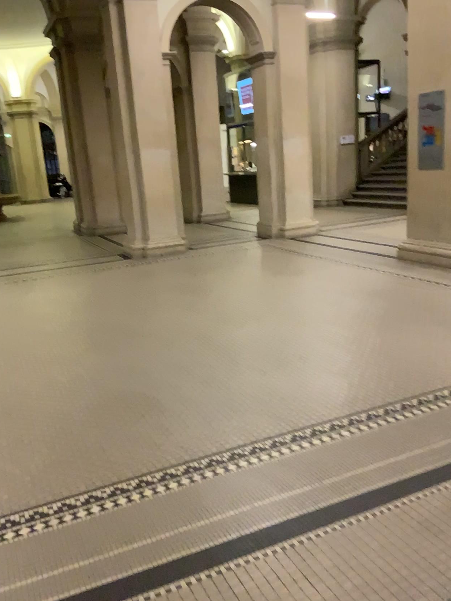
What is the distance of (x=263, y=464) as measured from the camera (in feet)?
9.50

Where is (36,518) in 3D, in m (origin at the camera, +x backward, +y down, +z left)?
(-2.56, 0.98, 0.85)

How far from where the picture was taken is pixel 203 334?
4.99 m

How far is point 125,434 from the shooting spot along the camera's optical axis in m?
3.31

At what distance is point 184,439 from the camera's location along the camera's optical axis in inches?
126

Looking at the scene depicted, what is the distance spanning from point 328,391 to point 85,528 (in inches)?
71.5

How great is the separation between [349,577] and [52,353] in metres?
3.34

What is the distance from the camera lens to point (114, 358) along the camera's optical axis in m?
4.56

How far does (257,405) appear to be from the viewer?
3594 millimetres

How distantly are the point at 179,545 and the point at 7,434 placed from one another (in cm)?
157

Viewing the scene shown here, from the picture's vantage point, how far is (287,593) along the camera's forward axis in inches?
80.2

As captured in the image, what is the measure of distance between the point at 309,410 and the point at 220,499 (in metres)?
1.03

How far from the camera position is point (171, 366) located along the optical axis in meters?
4.31

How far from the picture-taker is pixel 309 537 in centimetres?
232

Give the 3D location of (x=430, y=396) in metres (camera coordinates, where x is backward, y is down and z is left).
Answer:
(-3.51, 0.59, -1.25)

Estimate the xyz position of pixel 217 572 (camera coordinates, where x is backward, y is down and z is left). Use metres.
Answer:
(-2.16, 1.03, 0.03)

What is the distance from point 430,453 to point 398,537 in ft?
2.27
